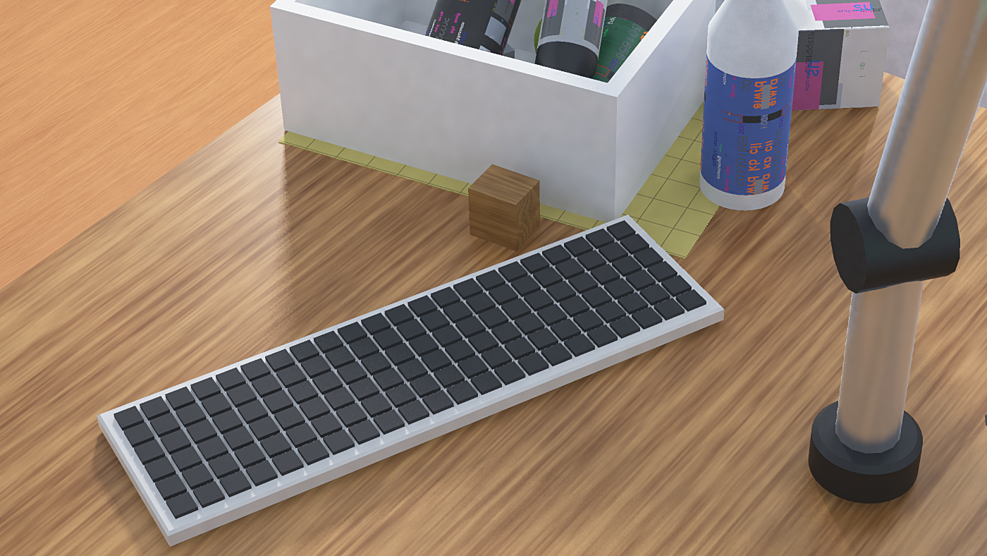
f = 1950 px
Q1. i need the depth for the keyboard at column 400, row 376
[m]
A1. Seen from the camera, the keyboard at column 400, row 376 lies at a depth of 1.37 meters.

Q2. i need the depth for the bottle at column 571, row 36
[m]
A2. Seen from the camera, the bottle at column 571, row 36 lies at a depth of 1.50 meters.

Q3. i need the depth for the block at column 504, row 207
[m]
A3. Seen from the camera, the block at column 504, row 207 lies at a depth of 1.47 meters.

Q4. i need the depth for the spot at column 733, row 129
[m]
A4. Seen from the camera, the spot at column 733, row 129 lies at a depth of 1.48 meters.

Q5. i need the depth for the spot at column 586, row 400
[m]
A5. Seen from the camera, the spot at column 586, row 400 lies at a depth of 1.37 meters.

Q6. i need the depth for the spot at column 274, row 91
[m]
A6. Seen from the camera, the spot at column 274, row 91 lies at a depth of 3.10 meters.

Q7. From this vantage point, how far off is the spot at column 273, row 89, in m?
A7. The scene depth at the spot at column 273, row 89 is 3.10 meters.

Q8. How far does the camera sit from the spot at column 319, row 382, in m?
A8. The spot at column 319, row 382 lies at roughly 1.36 meters from the camera.

